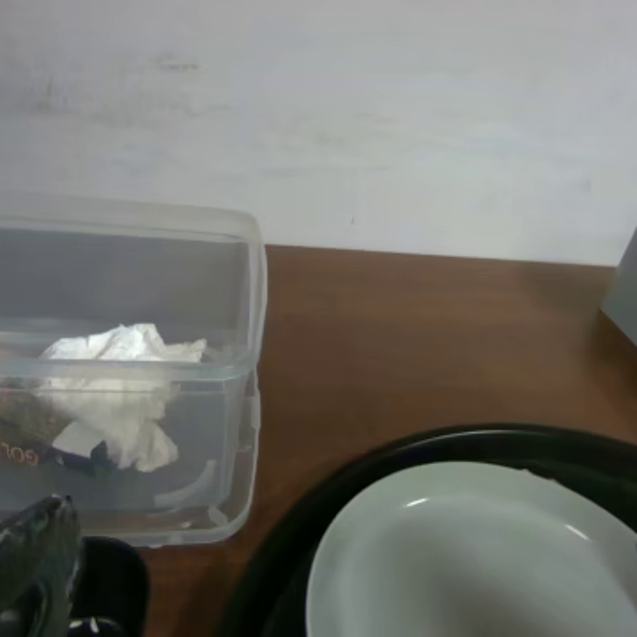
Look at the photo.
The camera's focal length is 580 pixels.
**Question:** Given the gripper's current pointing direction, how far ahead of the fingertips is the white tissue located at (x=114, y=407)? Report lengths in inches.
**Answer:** Still 5.3 in.

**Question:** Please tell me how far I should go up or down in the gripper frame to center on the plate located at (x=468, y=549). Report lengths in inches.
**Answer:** Go 6.7 in down.

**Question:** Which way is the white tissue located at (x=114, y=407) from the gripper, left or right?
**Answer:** The answer is left.

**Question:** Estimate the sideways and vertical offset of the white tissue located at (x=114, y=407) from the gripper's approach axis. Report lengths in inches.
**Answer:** You'd move 4.3 in left and 2.8 in down.

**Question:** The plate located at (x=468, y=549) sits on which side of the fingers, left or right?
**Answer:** Right!

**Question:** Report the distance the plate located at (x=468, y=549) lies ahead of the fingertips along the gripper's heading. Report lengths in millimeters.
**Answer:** 149 mm in the pointing direction.

